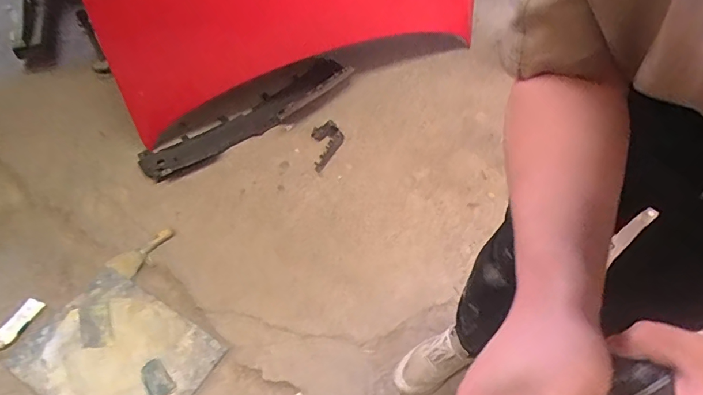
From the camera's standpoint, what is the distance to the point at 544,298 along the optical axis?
29.3 cm

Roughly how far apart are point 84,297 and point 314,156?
81.2cm

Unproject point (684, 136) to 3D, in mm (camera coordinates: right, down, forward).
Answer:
(359, -66, 489)

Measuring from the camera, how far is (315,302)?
4.201 feet

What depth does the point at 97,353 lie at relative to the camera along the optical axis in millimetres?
1147

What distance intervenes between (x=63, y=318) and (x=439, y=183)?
47.10 inches

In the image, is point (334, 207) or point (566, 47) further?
point (334, 207)

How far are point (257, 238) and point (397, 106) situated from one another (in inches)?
30.93

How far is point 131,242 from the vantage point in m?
1.387

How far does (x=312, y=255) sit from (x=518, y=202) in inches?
40.85

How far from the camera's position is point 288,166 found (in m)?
1.575

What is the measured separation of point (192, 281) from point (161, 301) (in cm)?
9.7

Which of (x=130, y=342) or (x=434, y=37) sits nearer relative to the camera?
(x=130, y=342)

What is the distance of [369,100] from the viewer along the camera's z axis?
1798mm

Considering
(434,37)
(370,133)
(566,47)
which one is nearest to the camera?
(566,47)

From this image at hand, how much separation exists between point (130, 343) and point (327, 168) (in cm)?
78.8

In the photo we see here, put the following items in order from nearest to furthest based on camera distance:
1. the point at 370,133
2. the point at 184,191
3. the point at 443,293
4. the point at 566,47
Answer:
1. the point at 566,47
2. the point at 443,293
3. the point at 184,191
4. the point at 370,133

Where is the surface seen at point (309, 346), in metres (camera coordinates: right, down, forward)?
(-0.113, 0.398, 1.211)

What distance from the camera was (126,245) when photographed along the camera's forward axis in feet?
4.519

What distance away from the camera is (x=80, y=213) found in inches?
53.72

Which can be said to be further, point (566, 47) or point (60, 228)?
point (60, 228)

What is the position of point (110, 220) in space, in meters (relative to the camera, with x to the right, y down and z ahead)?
(-0.741, 0.072, 1.396)

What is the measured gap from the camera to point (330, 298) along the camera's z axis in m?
1.289
